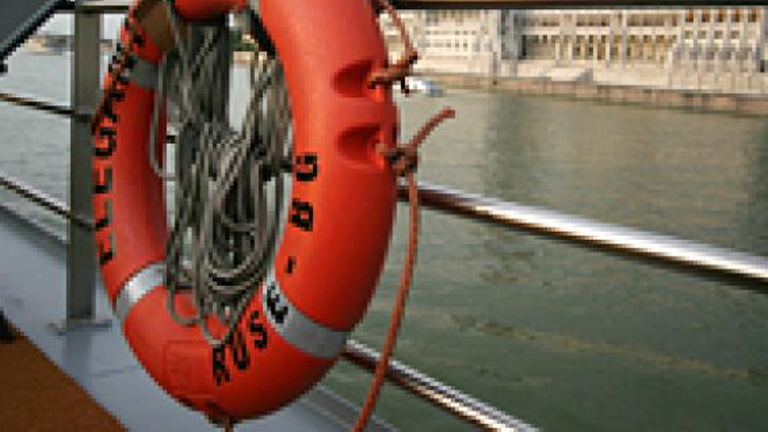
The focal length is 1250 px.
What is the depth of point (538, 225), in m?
1.626
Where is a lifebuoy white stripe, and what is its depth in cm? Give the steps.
Pixel: (300, 324)
Edge pixels: (263, 291), (336, 355)
Span in pixels = sqrt((336 - 263)^2 + (355 - 291)^2) = 97 px
Real span ≈ 13.9 cm
Depth = focal length * real span / span in pixels = 1250 * 13.9 / 97 = 179.1 cm
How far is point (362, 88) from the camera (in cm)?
175.2
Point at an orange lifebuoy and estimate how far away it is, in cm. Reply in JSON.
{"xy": [321, 167], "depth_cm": 174.0}
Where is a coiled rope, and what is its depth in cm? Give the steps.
Pixel: (220, 176)
Edge pixels: (220, 344), (222, 22)
Span in pixels = sqrt((222 - 220)^2 + (344 - 22)^2) = 322 px
Real span ≈ 51.9 cm
Depth = focal length * real span / span in pixels = 1250 * 51.9 / 322 = 201.5 cm
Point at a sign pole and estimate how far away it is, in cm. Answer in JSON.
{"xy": [83, 137], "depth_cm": 256.2}
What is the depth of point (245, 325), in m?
1.870
